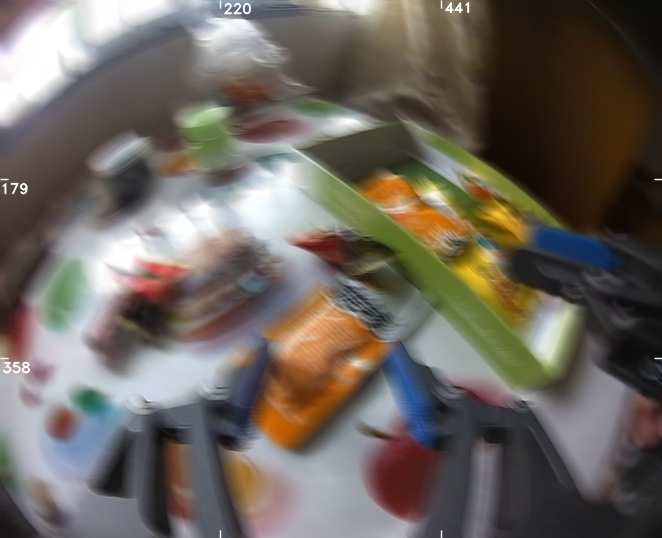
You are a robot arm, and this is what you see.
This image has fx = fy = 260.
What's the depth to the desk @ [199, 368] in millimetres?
127
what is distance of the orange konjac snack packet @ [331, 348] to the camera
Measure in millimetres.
129
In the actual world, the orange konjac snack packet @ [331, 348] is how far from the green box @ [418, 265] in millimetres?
70
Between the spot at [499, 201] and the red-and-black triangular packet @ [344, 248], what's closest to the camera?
red-and-black triangular packet @ [344, 248]
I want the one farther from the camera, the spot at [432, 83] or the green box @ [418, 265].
spot at [432, 83]
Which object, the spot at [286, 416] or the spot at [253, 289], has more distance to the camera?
spot at [253, 289]
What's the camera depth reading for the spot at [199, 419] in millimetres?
60
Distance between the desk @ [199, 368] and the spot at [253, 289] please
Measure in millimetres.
61
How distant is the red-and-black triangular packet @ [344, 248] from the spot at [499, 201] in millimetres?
149
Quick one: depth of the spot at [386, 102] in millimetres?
489
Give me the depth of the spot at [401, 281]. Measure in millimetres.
158
